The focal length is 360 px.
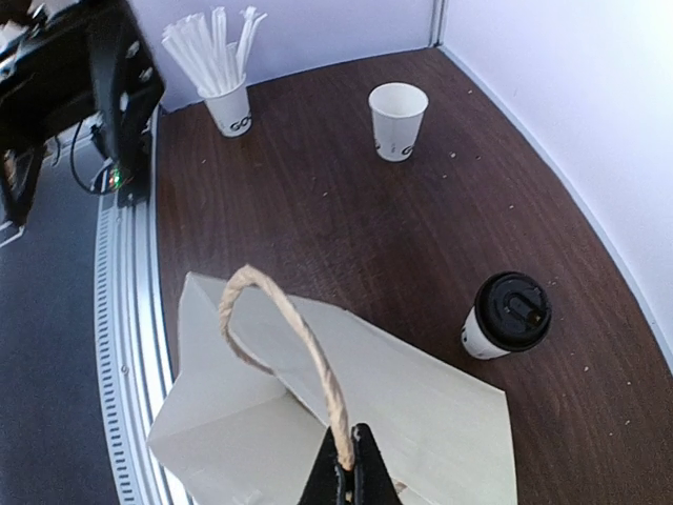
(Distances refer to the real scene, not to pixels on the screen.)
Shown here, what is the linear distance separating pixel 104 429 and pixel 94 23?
19.59 inches

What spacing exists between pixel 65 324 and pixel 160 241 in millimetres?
224

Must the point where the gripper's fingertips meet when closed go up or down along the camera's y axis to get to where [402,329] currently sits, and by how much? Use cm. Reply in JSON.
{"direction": "down", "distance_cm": 4.8}

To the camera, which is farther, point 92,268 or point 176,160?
point 176,160

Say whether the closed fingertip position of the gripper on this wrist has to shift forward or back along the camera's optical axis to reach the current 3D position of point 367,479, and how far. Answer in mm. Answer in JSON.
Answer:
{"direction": "back", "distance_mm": 28}

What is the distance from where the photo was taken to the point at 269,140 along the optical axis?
2.064 feet

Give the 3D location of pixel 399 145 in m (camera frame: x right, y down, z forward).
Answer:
(0.092, -0.167, 0.551)

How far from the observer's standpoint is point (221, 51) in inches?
20.86

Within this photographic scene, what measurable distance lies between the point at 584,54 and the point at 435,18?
0.457 meters

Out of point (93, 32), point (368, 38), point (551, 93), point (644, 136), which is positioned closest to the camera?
point (93, 32)

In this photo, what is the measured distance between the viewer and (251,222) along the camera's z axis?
1.774 feet

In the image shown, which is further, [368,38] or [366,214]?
[368,38]

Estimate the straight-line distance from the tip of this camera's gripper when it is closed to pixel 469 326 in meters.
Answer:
0.334

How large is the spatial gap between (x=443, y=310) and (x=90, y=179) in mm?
718

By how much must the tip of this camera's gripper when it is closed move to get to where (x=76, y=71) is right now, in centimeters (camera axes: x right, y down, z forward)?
(-14.9, -15.4, 5.1)

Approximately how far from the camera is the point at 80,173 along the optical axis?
2.061 feet

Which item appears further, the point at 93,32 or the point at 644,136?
the point at 644,136

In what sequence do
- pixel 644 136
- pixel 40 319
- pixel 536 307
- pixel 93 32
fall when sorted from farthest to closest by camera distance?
pixel 40 319 > pixel 644 136 > pixel 536 307 > pixel 93 32

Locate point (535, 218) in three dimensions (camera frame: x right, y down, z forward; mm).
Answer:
(318, -52, 525)

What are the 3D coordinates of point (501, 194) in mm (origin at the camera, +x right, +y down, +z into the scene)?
(265, -93, 550)

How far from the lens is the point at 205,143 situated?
0.636m

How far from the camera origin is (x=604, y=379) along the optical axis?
39.1cm

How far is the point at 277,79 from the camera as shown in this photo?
72.8 cm

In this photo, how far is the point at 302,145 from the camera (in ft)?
2.023

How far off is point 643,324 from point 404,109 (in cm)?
52.7

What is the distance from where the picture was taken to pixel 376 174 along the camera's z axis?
57.7 centimetres

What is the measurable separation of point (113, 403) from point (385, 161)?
1.881 feet
